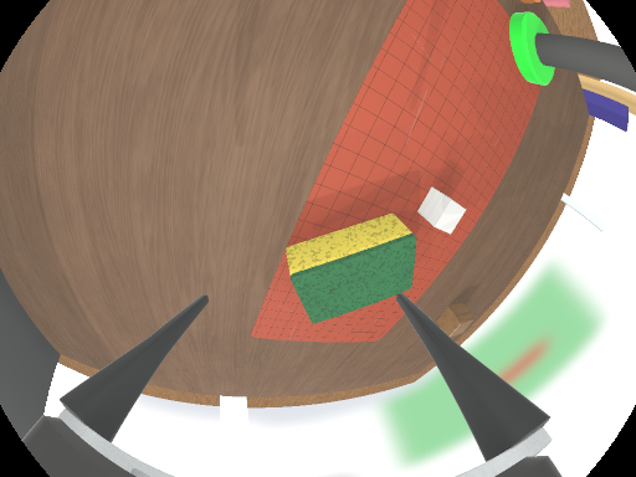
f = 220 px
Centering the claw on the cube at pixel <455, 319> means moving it 24.0 centimeters right and 14.2 centimeters down.
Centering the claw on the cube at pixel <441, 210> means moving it 11.4 centimeters right and 4.4 centimeters up.
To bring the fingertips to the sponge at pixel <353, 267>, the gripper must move 3.6 centimeters right, 0.2 centimeters up and 4.7 centimeters forward.
